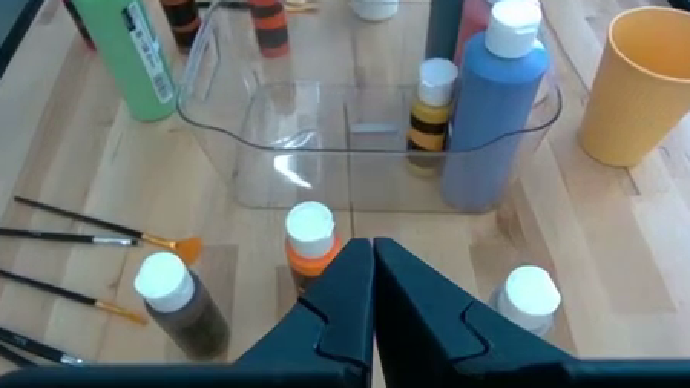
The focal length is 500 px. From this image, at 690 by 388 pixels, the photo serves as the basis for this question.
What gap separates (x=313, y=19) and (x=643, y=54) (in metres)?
0.323

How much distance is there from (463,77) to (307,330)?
0.265 meters

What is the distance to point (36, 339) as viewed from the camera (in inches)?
13.65

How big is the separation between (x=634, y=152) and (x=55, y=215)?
0.474 m

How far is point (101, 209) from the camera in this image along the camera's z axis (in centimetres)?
41.0

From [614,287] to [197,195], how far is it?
327 mm

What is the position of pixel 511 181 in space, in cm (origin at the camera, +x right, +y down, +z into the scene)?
(13.6, -1.0, 40.9)

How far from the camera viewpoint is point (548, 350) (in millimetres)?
62

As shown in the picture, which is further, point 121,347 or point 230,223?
point 230,223

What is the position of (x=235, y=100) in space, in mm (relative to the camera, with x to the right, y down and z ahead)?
(-99, -85, 445)

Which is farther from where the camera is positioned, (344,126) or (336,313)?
(344,126)

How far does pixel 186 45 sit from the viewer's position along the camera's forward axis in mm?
511

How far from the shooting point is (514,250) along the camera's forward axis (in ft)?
1.228

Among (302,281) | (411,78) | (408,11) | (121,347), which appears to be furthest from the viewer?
(408,11)

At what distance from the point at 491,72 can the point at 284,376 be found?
0.908 feet

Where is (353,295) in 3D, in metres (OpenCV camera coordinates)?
(0.001, 0.015, 0.077)

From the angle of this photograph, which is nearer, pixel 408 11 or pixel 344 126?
pixel 344 126

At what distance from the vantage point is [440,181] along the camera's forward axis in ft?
1.183

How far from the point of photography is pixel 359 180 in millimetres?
363

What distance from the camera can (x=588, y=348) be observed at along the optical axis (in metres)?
0.331

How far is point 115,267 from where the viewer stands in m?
0.379

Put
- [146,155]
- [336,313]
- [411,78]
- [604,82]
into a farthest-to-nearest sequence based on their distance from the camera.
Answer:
[411,78] → [146,155] → [604,82] → [336,313]

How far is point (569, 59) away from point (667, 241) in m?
0.209
